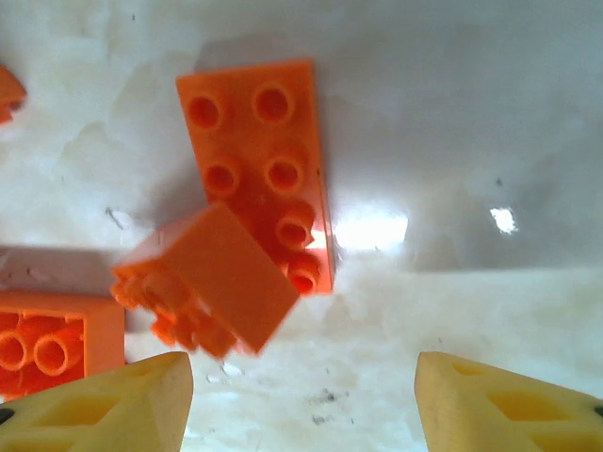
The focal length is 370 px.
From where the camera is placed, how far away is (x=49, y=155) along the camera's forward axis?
0.371 ft

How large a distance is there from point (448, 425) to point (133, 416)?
2.39 inches

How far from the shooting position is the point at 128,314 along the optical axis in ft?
0.469

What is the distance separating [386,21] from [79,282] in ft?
0.443

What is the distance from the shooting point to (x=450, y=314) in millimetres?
117

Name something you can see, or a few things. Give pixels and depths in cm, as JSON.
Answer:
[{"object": "long orange brick", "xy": [259, 169], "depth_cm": 9.2}, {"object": "smaller orange brick", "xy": [212, 277], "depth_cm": 8.1}]

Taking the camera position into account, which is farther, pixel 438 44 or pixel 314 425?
pixel 314 425

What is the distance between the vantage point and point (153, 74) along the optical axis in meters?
0.095

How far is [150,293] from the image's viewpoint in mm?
86

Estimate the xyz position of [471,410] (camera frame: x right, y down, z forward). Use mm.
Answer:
(30, 32, 65)

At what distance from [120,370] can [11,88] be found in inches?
3.25

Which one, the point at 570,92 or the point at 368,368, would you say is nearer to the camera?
the point at 570,92

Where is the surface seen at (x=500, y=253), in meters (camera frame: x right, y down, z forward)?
(0.056, 0.007, 0.104)

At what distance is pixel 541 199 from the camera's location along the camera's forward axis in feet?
0.310

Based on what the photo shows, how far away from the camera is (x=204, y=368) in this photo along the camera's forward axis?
0.496 feet

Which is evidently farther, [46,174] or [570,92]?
[46,174]

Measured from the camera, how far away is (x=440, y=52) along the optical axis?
82 millimetres

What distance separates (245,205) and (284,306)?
28mm
